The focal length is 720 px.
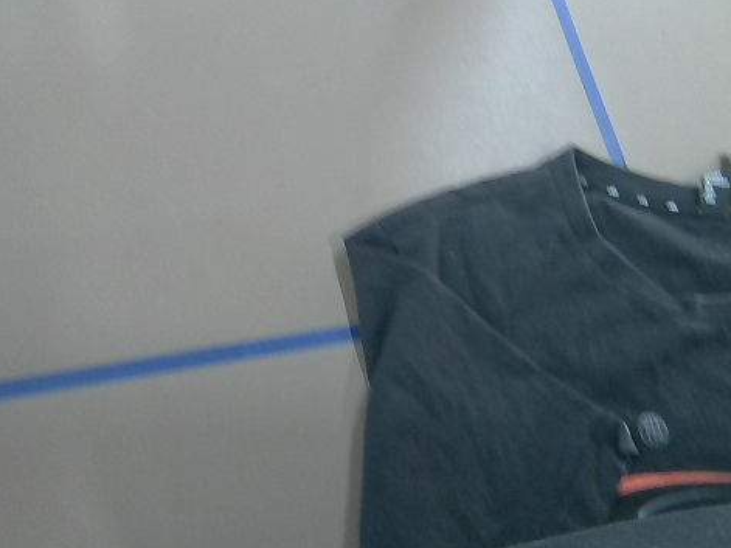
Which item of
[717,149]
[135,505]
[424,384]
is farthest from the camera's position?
[717,149]

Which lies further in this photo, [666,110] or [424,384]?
[666,110]

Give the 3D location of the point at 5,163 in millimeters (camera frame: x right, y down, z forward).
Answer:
(-209, -64, 430)

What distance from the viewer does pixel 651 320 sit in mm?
425

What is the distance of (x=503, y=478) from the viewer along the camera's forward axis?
38.5 centimetres

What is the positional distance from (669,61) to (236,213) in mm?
330

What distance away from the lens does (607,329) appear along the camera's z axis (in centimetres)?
42.1

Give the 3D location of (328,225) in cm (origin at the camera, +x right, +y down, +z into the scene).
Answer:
(-2.2, -2.9, 43.7)

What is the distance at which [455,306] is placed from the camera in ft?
1.368

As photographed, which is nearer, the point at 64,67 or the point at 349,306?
the point at 349,306

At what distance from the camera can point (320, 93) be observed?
1.540 feet

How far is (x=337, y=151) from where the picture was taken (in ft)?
1.494

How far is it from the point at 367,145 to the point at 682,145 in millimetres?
219

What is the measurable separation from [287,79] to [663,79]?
0.875ft

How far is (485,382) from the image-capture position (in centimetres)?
40.3

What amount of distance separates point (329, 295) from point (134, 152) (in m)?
0.147

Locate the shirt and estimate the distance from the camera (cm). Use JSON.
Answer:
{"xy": [564, 381], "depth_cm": 40.7}

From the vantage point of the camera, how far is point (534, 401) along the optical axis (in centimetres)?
40.1
